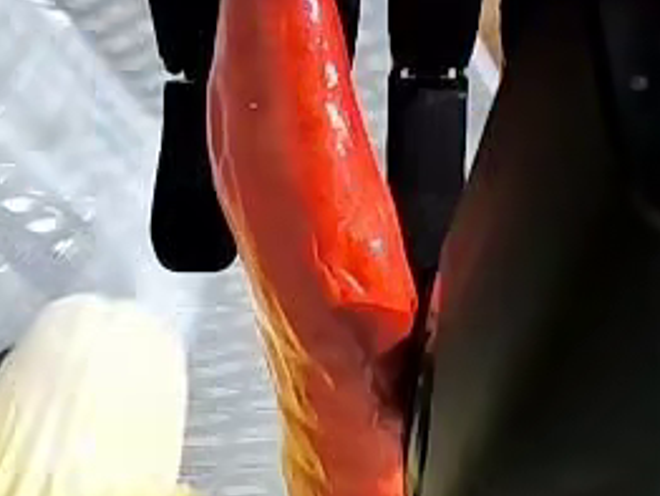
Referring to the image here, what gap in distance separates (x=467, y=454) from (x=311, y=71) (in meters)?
0.041

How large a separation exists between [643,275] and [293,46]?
0.132 feet

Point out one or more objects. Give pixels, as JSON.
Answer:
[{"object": "long red pepper", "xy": [316, 265]}]

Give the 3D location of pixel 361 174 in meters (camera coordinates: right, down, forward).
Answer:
(0.003, -0.007, 0.076)

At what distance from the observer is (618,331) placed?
5.6 cm

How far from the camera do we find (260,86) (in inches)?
2.95

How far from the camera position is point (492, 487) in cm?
7.9

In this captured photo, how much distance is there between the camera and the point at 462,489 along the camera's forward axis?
8.2cm

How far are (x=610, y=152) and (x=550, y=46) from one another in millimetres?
10

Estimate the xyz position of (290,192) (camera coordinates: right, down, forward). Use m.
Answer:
(-0.004, -0.006, 0.076)

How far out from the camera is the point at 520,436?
0.072 meters

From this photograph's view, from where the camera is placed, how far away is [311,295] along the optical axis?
79 mm

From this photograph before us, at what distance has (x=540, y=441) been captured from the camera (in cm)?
7.0

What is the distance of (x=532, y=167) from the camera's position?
59 mm
